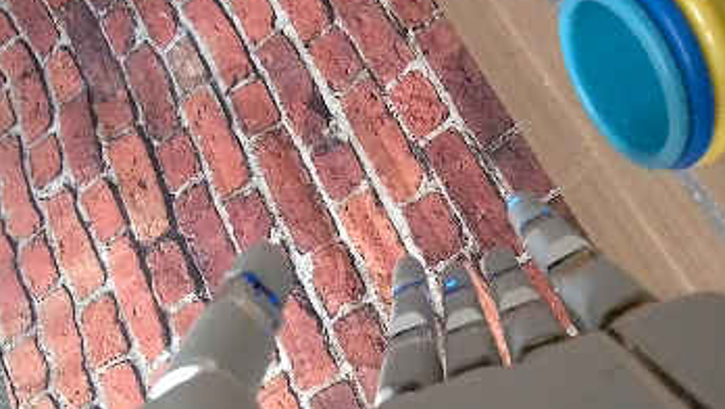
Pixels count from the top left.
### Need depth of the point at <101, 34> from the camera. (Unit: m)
The depth is 0.893 m.

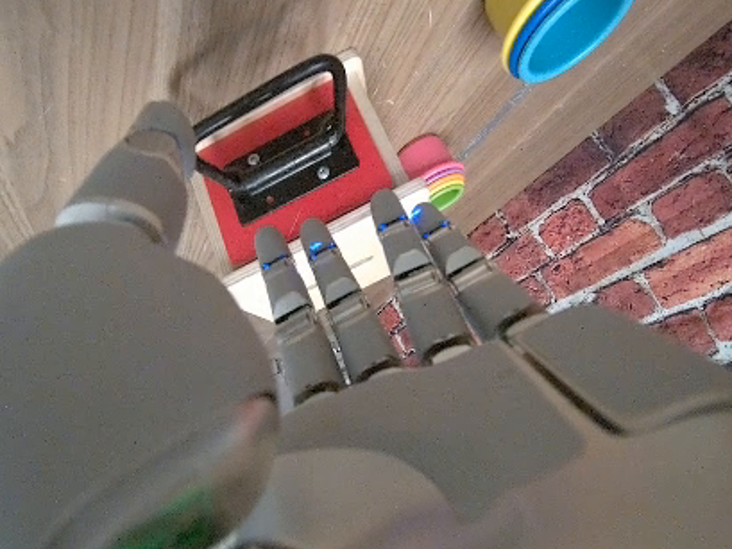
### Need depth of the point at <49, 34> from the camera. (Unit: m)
The depth is 0.176 m.

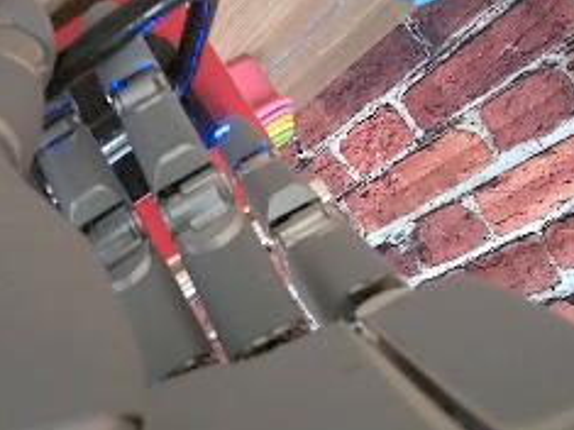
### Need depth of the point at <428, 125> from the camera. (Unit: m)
The depth is 0.729 m.

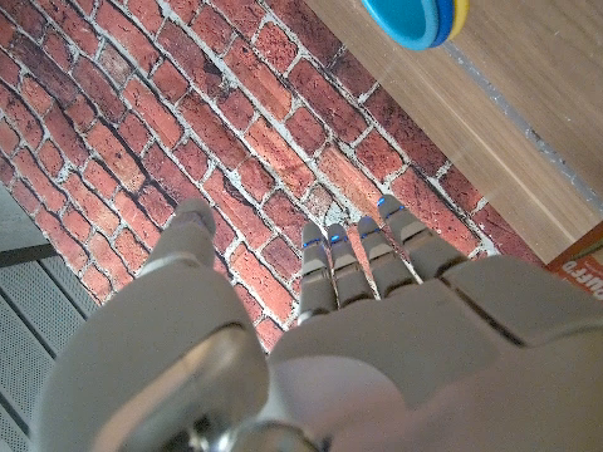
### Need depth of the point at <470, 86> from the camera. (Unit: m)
The depth is 0.271 m.

